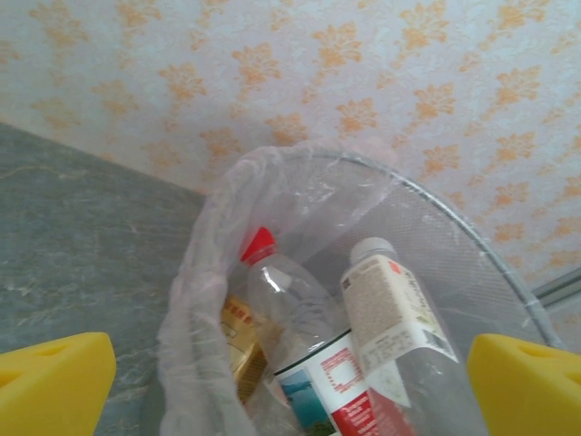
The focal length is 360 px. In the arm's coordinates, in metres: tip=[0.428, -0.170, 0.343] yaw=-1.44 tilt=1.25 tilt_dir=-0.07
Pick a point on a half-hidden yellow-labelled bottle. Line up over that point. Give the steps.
Half-hidden yellow-labelled bottle: at (241, 331)
Where the gripper would land: (218, 403)
Gap right in the image ~ 0.067 m
Gap up in the image ~ 0.110 m
Image right, in the arm's axes = (cos(yaw), sin(yaw)) = (cos(-1.44), sin(-1.44)) = (0.130, -0.991)
Image up, in the arm's axes = (-sin(yaw), cos(yaw)) = (0.991, 0.130)
Move = gap right * image right + gap up * image up = 0.067 * (0.130, -0.991) + 0.110 * (0.991, 0.130) = (0.118, -0.052) m
Goal = tip + move = (0.428, -0.170) + (0.118, -0.052) = (0.546, -0.222) m
Length of the move = sqrt(0.118**2 + (-0.052)**2) = 0.129 m
Lined up already (within 0.02 m)? 0.129 >= 0.02, so no
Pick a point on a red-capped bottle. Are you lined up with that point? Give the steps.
Red-capped bottle: at (272, 281)
Where the gripper would land: (218, 403)
Gap right in the image ~ 0.053 m
Gap up in the image ~ 0.108 m
Image right, in the arm's axes = (cos(yaw), sin(yaw)) = (cos(-1.44), sin(-1.44)) = (0.130, -0.991)
Image up, in the arm's axes = (-sin(yaw), cos(yaw)) = (0.991, 0.130)
Move = gap right * image right + gap up * image up = 0.053 * (0.130, -0.991) + 0.108 * (0.991, 0.130) = (0.114, -0.038) m
Goal = tip + move = (0.428, -0.170) + (0.114, -0.038) = (0.542, -0.208) m
Length of the move = sqrt(0.114**2 + (-0.038)**2) = 0.120 m
Lined up (within 0.02 m)? 0.120 >= 0.02, so no
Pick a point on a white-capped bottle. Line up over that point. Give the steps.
White-capped bottle: at (390, 310)
Where the gripper would land: (218, 403)
Gap right in the image ~ 0.114 m
Gap up in the image ~ 0.076 m
Image right, in the arm's axes = (cos(yaw), sin(yaw)) = (cos(-1.44), sin(-1.44)) = (0.130, -0.991)
Image up, in the arm's axes = (-sin(yaw), cos(yaw)) = (0.991, 0.130)
Move = gap right * image right + gap up * image up = 0.114 * (0.130, -0.991) + 0.076 * (0.991, 0.130) = (0.090, -0.103) m
Goal = tip + move = (0.428, -0.170) + (0.090, -0.103) = (0.518, -0.273) m
Length of the move = sqrt(0.090**2 + (-0.103)**2) = 0.137 m
Lined up already (within 0.02 m)? 0.137 >= 0.02, so no
